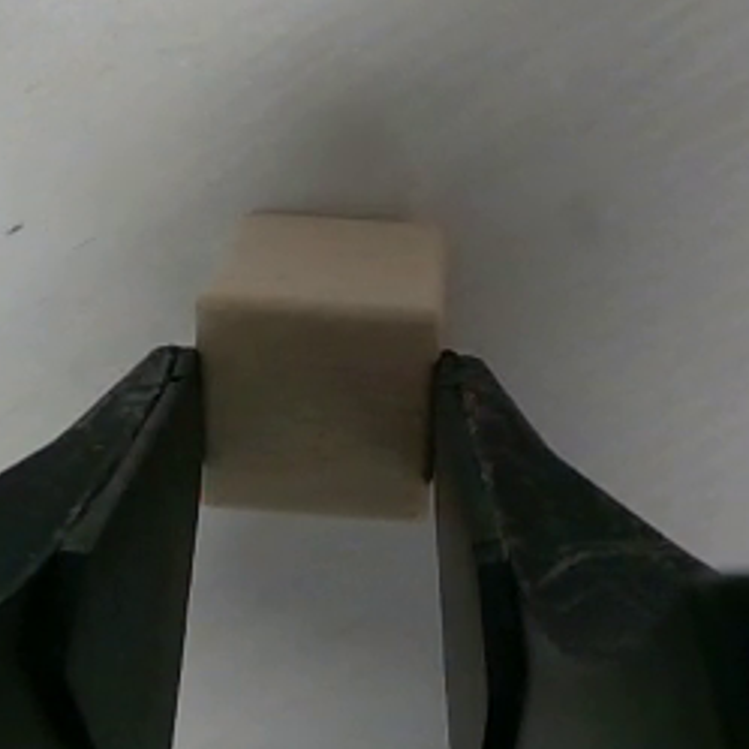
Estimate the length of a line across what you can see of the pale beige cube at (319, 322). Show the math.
Real size: about 4.0 cm
Edges: (307, 513), (327, 219)
Size in the image = sqrt((327 - 307)^2 + (513 - 219)^2) = 295 px
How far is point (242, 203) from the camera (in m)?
0.170
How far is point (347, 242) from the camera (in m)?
0.158
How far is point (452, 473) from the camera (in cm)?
12.1
